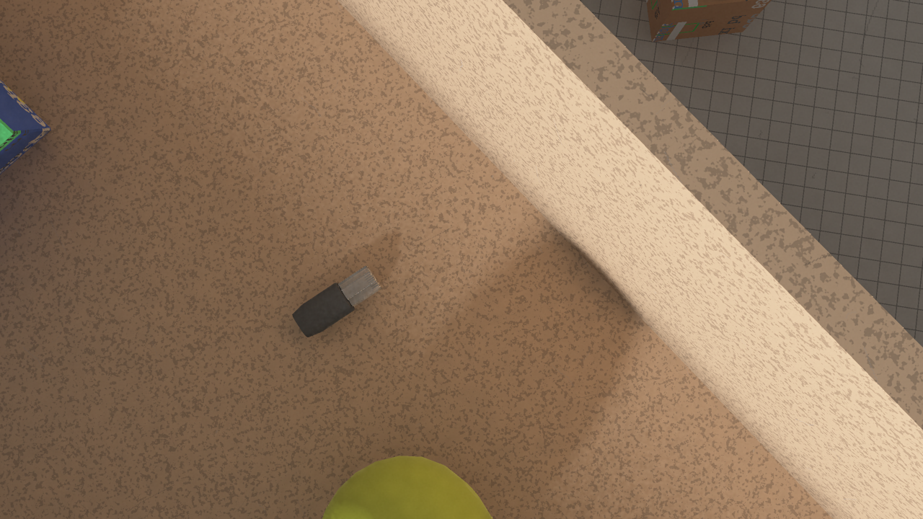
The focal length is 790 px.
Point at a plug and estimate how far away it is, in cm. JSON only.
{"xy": [335, 302], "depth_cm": 34.2}
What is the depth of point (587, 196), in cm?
27.0
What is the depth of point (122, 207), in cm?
35.9
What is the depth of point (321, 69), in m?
0.365
